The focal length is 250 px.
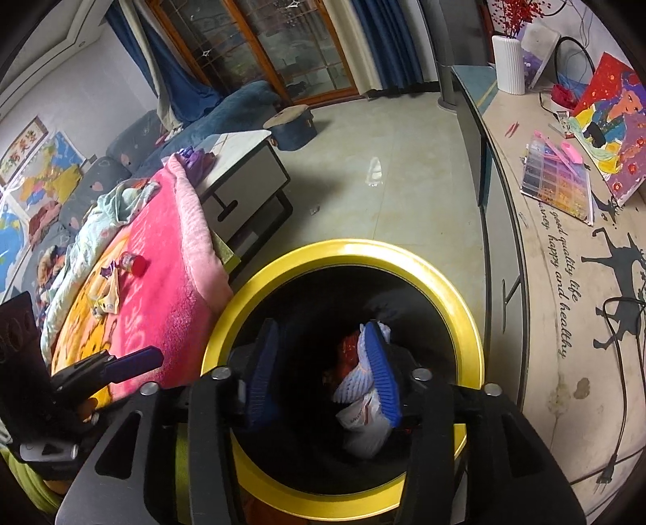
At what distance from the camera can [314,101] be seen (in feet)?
6.489

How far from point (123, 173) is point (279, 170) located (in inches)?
93.63

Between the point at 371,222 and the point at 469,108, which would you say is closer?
the point at 469,108

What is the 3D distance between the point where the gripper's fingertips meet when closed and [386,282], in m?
0.136

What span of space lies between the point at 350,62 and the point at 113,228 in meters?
1.860

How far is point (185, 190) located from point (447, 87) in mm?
1611

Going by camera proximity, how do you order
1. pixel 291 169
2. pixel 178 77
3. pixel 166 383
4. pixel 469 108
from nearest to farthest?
pixel 166 383, pixel 469 108, pixel 291 169, pixel 178 77

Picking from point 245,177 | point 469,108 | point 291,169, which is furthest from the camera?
point 291,169

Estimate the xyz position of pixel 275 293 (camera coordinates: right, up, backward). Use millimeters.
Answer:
(-54, -33, -284)

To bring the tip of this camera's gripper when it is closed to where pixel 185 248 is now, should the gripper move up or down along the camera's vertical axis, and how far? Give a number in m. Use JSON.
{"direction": "up", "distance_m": 0.058}

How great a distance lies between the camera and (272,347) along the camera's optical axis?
0.103 metres

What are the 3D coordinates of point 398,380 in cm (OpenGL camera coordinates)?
(2.6, -3.9, -7.4)

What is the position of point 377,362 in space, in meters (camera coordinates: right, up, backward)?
(0.023, -0.039, -0.093)

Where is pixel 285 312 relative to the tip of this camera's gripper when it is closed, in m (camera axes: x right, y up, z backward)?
(-0.045, -0.022, -0.172)

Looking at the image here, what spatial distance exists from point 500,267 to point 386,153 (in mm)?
969

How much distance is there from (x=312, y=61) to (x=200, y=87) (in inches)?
47.79

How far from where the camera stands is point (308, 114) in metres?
1.473

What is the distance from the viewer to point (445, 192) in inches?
35.38

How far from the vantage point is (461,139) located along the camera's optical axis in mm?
1049

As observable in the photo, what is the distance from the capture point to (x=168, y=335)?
8.90 inches

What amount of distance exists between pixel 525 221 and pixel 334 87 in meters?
2.330

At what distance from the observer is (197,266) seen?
25.6 centimetres

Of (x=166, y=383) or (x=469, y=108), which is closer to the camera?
(x=166, y=383)

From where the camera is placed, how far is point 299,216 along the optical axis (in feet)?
3.724

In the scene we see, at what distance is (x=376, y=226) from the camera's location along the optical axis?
3.051ft

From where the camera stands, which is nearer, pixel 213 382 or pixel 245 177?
pixel 213 382

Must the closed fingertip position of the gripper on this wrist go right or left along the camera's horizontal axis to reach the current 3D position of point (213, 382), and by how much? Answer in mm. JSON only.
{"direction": "left", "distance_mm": 37}
